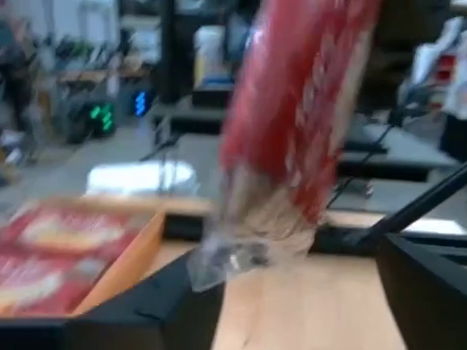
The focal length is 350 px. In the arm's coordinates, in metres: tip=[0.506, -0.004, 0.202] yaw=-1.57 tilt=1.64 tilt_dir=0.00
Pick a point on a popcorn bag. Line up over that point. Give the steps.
Popcorn bag: pixel (286, 125)
Spot straight below the gripper: below the picture
Offset right in the picture ≈ -0.009 m
Offset up in the picture ≈ -0.012 m (measured in the arm's xy plane; from this camera angle, the point appears above the landing spot)
Picture right, in the arm's axes = (cos(yaw), sin(yaw)) = (cos(-1.57), sin(-1.57)) = (0.001, -1.000)
Picture up, in the arm's axes = (-sin(yaw), cos(yaw)) = (1.000, 0.001)
Move = offset right * picture right + offset up * picture up = -0.009 * (0.001, -1.000) + (-0.012) * (1.000, 0.001) = (-0.012, 0.009) m
Goal = tip + move = (0.506, -0.004) + (-0.012, 0.009) = (0.494, 0.005) m
Length of the move = sqrt((-0.012)^2 + 0.009^2) = 0.015 m
Lined up already (within 0.02 m)? 0.015 < 0.02, so yes
